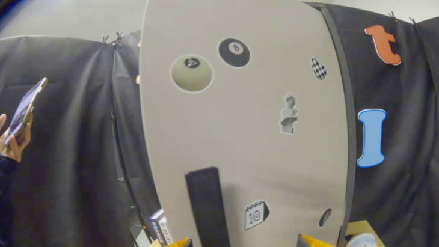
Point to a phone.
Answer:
(26, 109)

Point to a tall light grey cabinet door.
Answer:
[241, 138]

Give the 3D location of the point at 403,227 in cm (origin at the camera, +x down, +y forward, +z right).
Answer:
(65.5, 63.6, 113.0)

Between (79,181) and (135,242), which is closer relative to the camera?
(79,181)

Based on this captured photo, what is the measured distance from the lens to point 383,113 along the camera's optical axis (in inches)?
27.23

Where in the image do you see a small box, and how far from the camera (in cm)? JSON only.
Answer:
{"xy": [158, 225], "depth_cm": 67.5}

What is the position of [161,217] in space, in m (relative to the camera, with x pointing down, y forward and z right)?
(0.420, 0.694, -0.254)

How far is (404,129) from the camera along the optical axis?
0.663m

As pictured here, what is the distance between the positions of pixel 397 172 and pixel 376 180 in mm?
141

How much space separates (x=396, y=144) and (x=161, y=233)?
1.195 meters

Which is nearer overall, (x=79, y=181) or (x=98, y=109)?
(x=79, y=181)

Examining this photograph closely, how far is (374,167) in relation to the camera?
701mm

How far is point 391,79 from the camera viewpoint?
680 mm

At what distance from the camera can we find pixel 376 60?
0.693 metres

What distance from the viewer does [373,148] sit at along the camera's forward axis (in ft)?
2.300

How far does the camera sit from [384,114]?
27.16 inches

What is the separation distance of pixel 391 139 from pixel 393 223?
611 mm

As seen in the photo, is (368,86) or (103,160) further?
(103,160)

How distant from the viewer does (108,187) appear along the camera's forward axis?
891mm

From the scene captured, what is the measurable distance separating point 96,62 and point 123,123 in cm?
45.1
